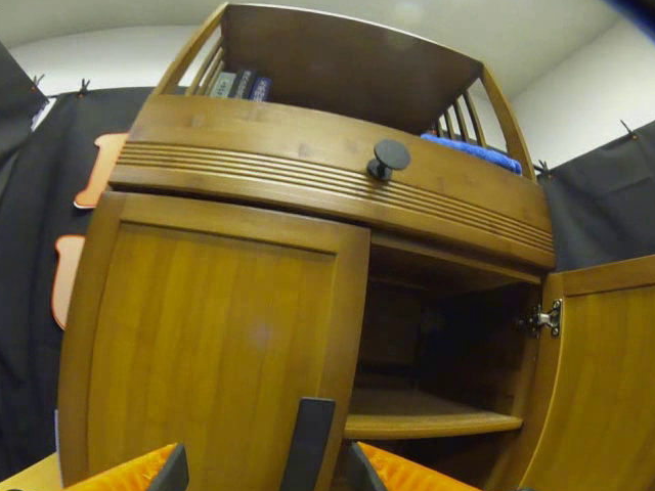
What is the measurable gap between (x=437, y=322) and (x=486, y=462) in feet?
1.17

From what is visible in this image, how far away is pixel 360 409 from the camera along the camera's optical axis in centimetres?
37.5

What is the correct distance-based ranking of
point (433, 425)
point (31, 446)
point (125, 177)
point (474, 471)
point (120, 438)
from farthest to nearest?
point (31, 446)
point (474, 471)
point (433, 425)
point (125, 177)
point (120, 438)

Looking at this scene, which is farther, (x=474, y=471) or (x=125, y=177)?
(x=474, y=471)

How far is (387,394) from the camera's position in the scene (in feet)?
1.75

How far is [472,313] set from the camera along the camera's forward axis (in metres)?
0.55

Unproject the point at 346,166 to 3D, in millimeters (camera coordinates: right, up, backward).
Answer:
(22, 97, -344)

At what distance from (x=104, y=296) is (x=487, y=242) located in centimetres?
41.1

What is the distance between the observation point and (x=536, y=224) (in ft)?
1.30

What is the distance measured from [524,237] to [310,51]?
620mm

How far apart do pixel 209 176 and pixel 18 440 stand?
1.12 meters

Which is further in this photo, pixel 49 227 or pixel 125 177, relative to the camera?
pixel 49 227

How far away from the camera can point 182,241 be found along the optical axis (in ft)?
0.90

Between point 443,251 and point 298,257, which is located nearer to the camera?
point 298,257

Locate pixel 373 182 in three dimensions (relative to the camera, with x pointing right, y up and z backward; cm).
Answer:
(5.0, 7.7, -34.6)

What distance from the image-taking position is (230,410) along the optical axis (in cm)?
24.4

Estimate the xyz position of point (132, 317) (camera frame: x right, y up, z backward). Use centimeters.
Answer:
(-17.0, -6.9, -24.4)

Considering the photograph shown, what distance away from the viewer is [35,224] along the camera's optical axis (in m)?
0.70

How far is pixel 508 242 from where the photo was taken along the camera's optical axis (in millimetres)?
369

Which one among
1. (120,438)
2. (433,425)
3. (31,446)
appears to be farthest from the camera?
(31,446)

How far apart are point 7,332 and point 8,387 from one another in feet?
0.66

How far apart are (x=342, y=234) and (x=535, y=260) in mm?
270

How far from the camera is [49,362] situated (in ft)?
2.08
